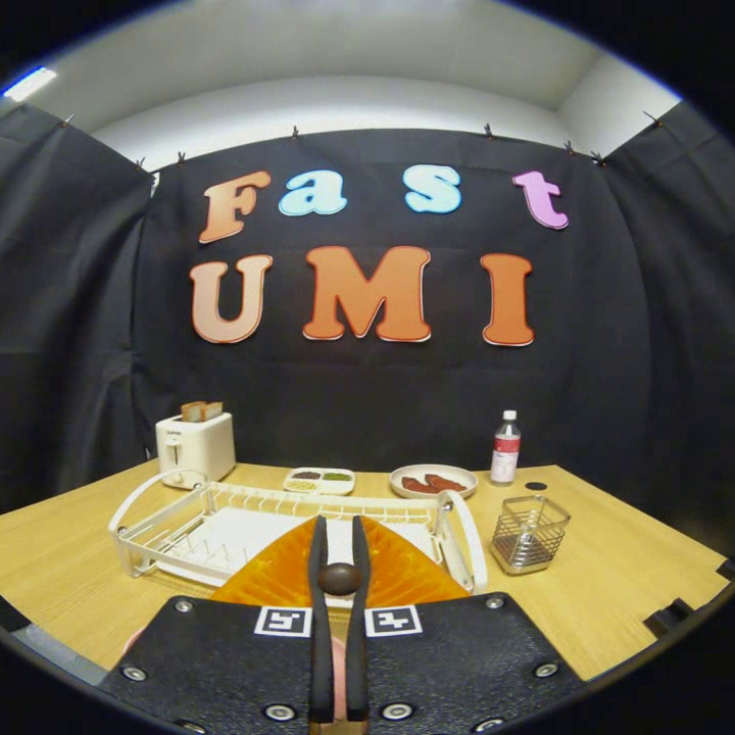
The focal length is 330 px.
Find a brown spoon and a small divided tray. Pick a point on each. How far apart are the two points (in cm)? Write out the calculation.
Brown spoon: pixel (340, 579), depth ≈ 8.9 cm
Small divided tray: pixel (320, 480), depth ≈ 71.5 cm
Gap across the image ≈ 18.5 cm
Depth gap = 71.5 - 8.9 = 62.6 cm
Total distance = √(gap across the image² + depth gap²) = √(18.5² + 62.6²) = 65.3 cm
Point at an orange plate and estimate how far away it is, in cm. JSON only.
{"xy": [277, 582], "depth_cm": 8.8}
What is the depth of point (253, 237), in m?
0.960
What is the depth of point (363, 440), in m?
0.884
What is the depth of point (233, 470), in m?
0.813
